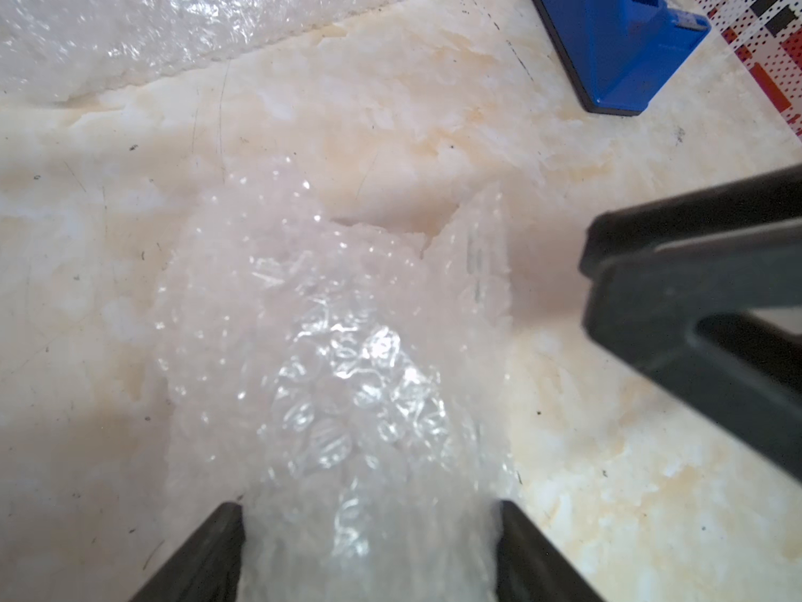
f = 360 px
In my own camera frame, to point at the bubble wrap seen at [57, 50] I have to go up.
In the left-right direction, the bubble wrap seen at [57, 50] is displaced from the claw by 11 cm left.
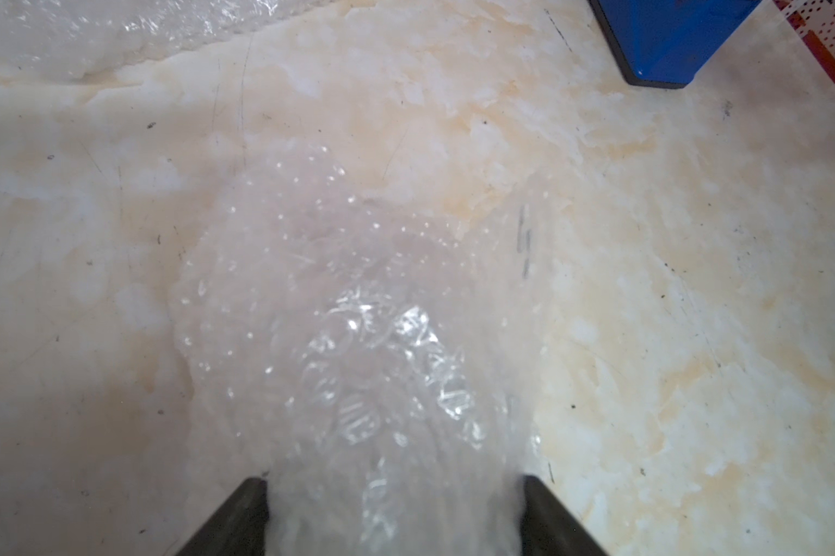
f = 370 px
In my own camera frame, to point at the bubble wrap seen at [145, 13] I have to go up.
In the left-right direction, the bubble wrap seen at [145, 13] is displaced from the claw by 11 cm left.
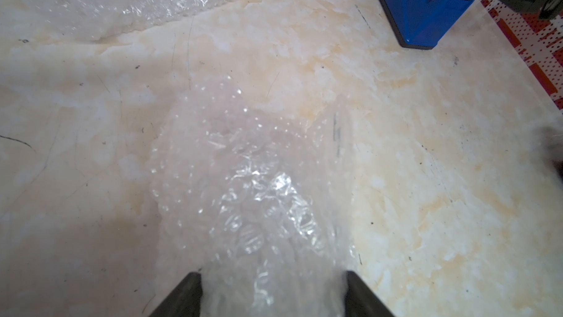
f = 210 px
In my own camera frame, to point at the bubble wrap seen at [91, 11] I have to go up.
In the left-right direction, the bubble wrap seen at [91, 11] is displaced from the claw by 11 cm left.
